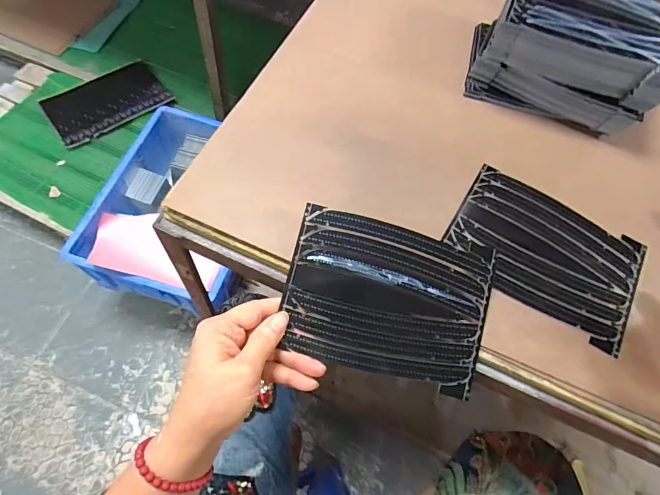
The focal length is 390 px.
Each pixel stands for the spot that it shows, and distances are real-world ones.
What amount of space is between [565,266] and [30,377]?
3.874 feet

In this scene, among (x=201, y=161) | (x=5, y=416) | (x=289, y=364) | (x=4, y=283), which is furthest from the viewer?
(x=4, y=283)

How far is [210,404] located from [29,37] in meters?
1.756

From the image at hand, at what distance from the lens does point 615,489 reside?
0.747m

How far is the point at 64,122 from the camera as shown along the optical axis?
3.724 ft

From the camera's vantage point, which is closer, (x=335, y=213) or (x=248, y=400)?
(x=248, y=400)

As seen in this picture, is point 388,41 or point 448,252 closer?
point 448,252

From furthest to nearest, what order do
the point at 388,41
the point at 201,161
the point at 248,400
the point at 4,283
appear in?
the point at 4,283, the point at 388,41, the point at 201,161, the point at 248,400

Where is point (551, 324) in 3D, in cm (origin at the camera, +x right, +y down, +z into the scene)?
(17.6, 6.2, 32.7)

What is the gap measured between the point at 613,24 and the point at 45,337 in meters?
1.281

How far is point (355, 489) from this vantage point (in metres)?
0.912

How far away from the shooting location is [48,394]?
934 mm

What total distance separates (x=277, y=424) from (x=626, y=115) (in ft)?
1.648

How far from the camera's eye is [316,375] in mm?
303

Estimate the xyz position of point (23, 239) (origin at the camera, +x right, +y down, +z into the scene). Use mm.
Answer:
(-932, -24, 1114)

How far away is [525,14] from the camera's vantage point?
14.93 inches

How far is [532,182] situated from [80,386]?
108.9cm

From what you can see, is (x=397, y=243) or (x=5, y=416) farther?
(x=5, y=416)

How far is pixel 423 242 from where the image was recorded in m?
0.324

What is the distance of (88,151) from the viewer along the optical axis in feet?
3.596

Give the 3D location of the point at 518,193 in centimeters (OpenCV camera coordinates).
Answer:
(17.8, -5.1, 38.8)

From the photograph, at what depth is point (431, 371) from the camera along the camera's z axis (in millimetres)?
311

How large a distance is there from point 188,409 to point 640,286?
38.5 cm
